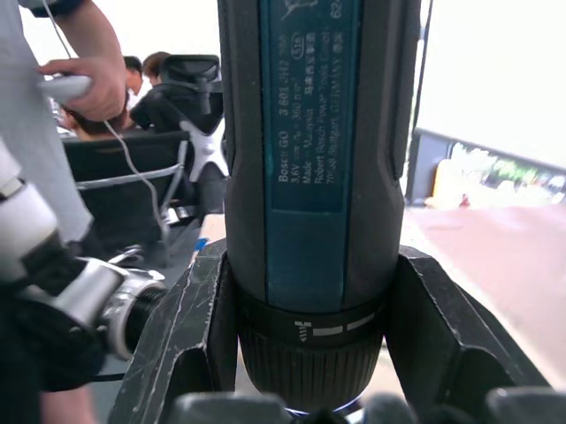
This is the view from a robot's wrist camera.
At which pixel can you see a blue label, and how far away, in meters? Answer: (309, 151), 0.060 m
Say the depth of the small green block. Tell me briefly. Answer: I can't tell, because I don't see any small green block.
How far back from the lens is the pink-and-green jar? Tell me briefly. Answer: I don't see a pink-and-green jar.
